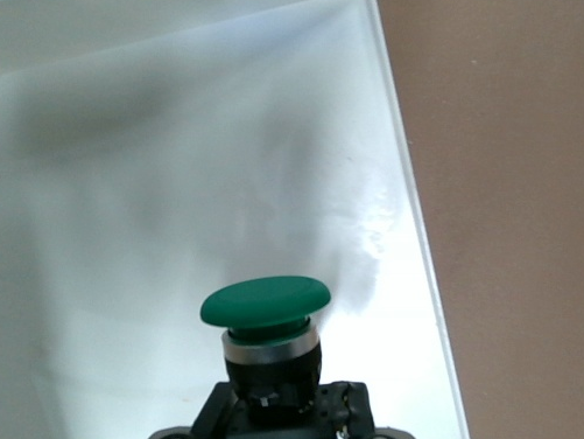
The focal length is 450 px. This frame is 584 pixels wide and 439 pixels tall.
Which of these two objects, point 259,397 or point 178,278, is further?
point 178,278

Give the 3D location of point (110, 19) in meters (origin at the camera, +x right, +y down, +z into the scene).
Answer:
(-0.083, -0.092, 0.218)

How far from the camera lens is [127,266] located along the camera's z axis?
8.93 inches

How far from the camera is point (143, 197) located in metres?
0.224

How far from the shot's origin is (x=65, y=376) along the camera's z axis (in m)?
0.231

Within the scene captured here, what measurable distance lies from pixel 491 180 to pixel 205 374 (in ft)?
0.676

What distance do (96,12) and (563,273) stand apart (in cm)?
30.4

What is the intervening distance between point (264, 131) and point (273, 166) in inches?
0.67

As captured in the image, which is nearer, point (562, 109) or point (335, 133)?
point (335, 133)

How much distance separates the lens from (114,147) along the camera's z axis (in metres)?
0.223

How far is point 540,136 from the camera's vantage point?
10.89 inches

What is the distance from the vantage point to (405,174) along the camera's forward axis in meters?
0.214

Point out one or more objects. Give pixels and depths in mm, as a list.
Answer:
- button (266, 315): 129 mm

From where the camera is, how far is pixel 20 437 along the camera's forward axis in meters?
0.234

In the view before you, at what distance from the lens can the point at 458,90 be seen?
0.911 feet

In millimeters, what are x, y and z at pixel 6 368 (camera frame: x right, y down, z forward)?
(-144, 75, 232)

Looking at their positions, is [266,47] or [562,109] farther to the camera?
[562,109]

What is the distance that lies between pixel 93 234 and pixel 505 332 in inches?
10.02
